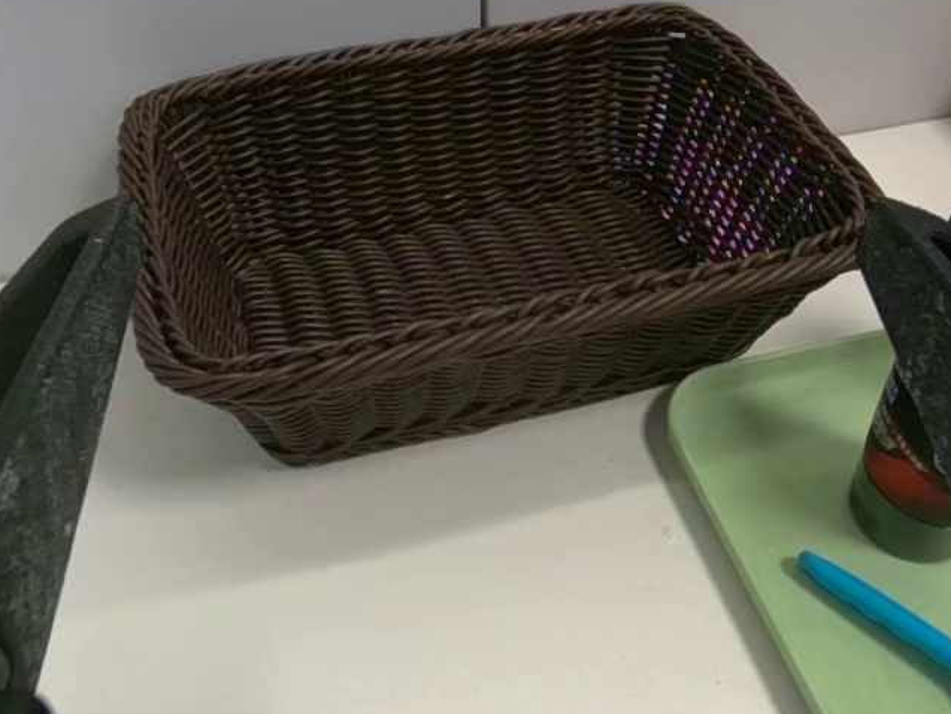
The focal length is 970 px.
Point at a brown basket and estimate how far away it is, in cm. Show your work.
Pixel: (491, 221)
Edges: (463, 32), (534, 414)
Span in pixels = √((534 − 463)² + (414 − 32)²) = 389 px
Real span ≈ 18.9 cm
Distance = focal length × real span ÷ span in pixels = 970 × 18.9 ÷ 389 = 47.1 cm
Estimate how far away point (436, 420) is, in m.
0.41
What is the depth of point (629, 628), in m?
0.35
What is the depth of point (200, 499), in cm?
40.9
